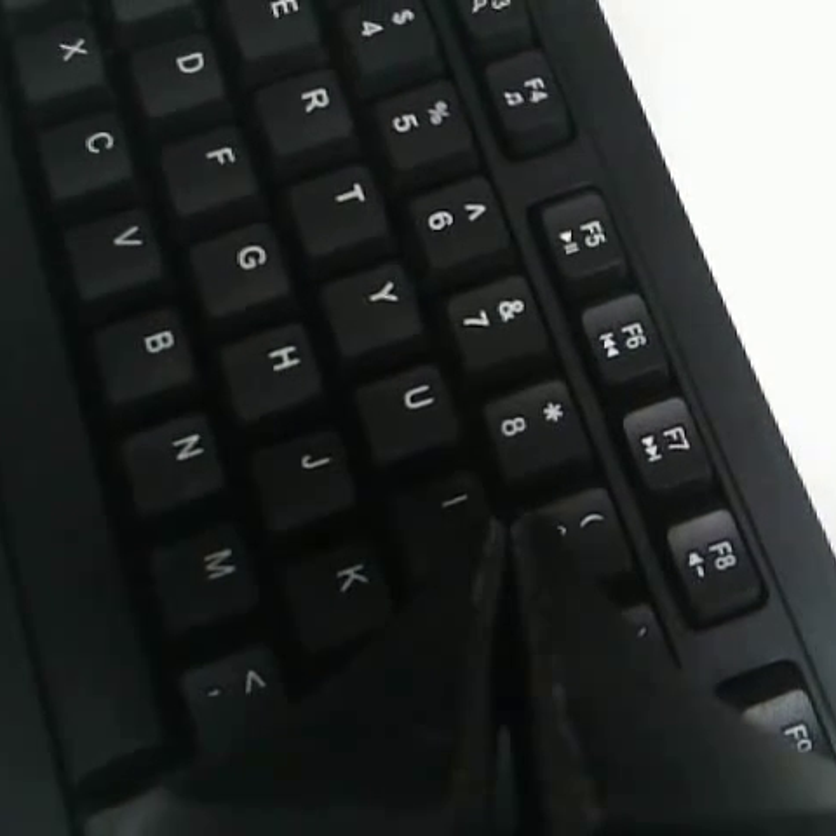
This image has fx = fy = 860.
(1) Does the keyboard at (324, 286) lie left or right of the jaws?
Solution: Left, as far as I can tell.
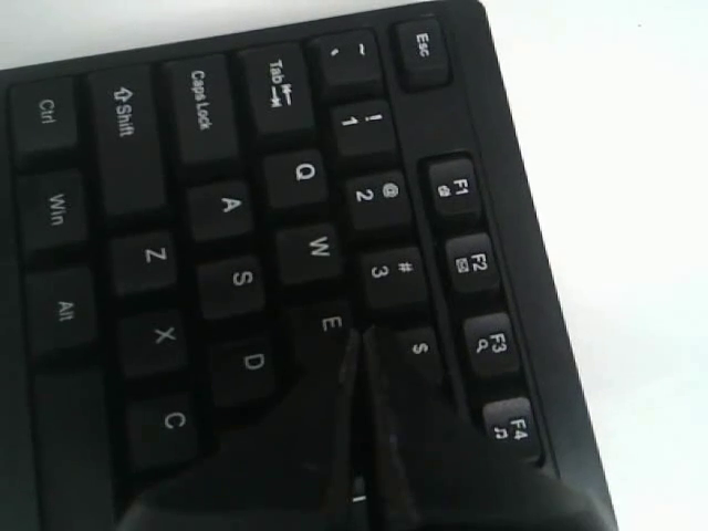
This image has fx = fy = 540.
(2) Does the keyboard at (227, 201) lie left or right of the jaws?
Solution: Left, as far as I can tell.
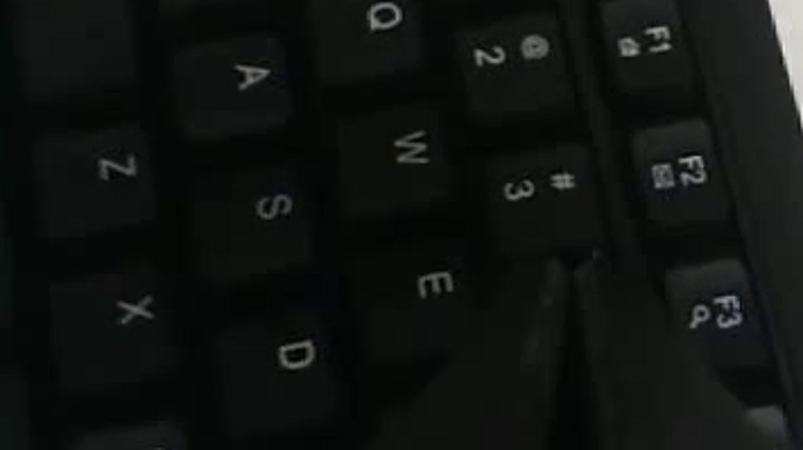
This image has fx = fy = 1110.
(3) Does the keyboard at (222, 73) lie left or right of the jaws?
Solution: Left, as far as I can tell.
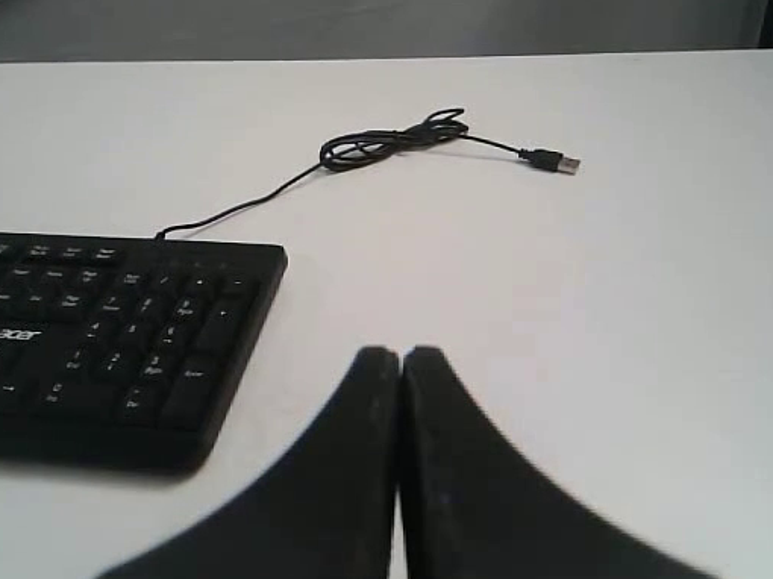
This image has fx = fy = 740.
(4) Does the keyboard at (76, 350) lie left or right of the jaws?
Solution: Left, as far as I can tell.
